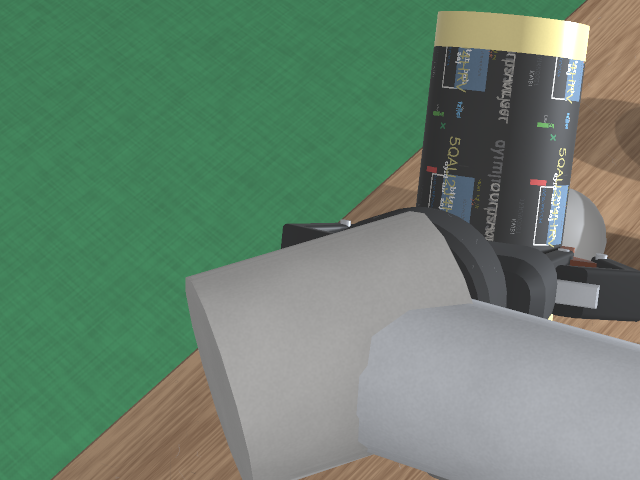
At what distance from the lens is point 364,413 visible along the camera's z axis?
11.99 inches

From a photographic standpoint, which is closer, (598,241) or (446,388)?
(446,388)

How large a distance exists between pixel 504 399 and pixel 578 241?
0.534 m

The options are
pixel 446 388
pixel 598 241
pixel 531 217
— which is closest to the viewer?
pixel 446 388

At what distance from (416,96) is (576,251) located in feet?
3.914

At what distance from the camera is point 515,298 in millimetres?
428

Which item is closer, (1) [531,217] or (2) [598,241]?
(1) [531,217]

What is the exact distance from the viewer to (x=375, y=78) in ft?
6.557

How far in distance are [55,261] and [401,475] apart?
1.112 metres

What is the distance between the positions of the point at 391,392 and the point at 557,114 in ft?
0.878

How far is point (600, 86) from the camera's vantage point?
95.5cm

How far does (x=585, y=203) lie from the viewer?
2.689ft

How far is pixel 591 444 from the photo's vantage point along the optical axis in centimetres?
27.9

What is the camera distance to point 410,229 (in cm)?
32.1

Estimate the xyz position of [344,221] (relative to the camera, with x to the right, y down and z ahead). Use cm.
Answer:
(1.0, -0.8, 53.7)

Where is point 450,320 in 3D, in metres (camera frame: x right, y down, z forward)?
(0.031, 0.019, 0.302)

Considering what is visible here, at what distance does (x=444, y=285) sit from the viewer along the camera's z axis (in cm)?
30.9

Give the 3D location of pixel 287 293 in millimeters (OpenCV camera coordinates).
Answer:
(-8, 13, 307)

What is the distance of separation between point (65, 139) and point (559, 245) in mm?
1459

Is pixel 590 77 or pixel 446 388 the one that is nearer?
pixel 446 388

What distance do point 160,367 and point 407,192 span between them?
0.884 m

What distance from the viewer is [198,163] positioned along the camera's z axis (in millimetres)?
1903

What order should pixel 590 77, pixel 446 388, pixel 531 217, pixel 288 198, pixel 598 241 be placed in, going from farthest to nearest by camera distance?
pixel 288 198 → pixel 590 77 → pixel 598 241 → pixel 531 217 → pixel 446 388
